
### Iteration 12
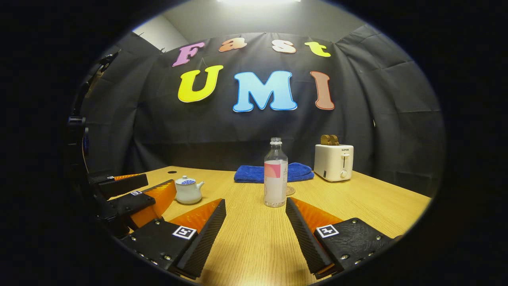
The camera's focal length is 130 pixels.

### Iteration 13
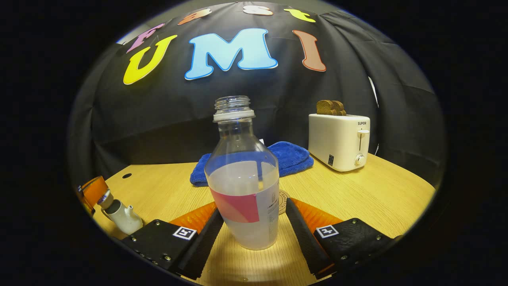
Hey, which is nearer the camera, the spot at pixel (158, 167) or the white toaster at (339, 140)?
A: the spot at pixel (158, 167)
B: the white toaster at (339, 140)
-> B
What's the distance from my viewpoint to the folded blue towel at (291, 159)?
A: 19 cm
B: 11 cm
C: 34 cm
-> C
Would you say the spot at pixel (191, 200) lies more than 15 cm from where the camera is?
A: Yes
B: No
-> A
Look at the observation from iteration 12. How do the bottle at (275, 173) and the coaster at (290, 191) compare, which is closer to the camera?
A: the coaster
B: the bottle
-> B
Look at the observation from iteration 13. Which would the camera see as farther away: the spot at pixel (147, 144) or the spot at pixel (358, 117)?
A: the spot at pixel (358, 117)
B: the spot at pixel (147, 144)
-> B
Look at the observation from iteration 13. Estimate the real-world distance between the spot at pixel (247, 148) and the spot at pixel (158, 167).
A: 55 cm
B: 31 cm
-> A
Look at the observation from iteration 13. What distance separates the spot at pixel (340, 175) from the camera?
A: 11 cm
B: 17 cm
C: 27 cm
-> C
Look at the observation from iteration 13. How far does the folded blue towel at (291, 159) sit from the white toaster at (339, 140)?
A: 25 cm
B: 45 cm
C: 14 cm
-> C
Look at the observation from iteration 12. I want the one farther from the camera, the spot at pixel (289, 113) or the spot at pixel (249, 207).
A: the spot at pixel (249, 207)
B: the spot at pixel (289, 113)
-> B
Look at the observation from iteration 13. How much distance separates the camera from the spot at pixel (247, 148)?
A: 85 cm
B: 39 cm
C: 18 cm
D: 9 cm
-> D
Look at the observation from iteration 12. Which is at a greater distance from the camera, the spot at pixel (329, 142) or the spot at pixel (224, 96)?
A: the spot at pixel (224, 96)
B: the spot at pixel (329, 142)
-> A
